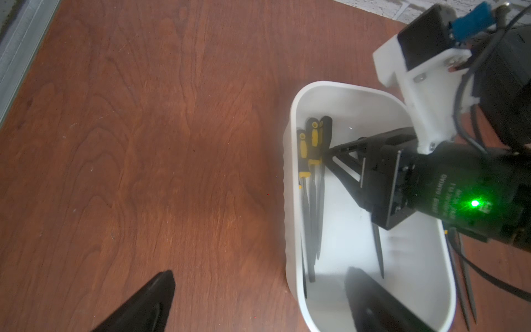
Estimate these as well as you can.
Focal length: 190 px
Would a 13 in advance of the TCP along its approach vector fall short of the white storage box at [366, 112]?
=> No.
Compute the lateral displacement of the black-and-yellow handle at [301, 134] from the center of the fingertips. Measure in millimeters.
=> It comes to 55 mm right.
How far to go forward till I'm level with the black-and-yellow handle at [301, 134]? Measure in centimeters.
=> 19.7 cm or so.
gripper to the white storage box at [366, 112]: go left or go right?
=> Easy: right.
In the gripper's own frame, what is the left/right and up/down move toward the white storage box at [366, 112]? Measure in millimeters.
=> Move the gripper 148 mm right and 34 mm up.
